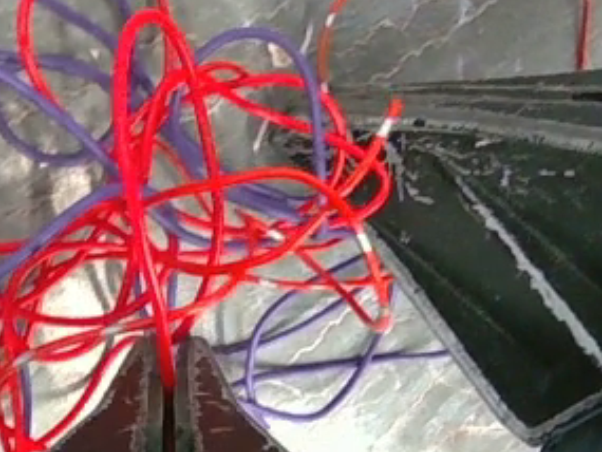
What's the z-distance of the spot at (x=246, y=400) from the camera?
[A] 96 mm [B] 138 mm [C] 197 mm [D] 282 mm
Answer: [C]
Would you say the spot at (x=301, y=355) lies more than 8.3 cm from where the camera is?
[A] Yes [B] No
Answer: [A]
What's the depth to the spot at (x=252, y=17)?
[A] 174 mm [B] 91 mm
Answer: [A]
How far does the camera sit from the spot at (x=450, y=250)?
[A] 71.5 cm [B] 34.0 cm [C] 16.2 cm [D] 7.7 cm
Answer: [C]
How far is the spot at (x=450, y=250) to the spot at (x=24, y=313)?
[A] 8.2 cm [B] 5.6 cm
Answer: [A]
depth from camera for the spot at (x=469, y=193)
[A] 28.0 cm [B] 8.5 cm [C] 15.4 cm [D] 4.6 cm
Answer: [C]
